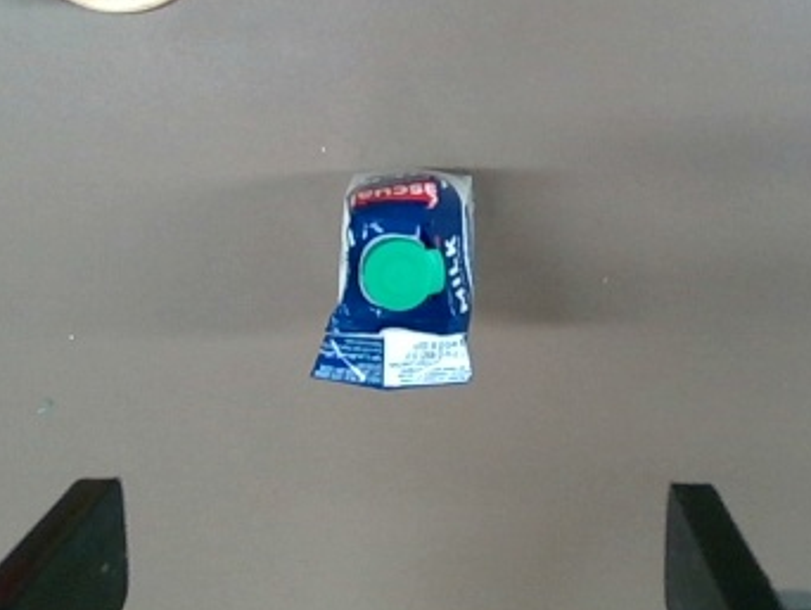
Let me know whether the green cap exceeds 2 cm in width. True or false?
Answer: true
Need depth of the green cap from the camera.
Answer: It's roughly 39.3 cm from the lens.
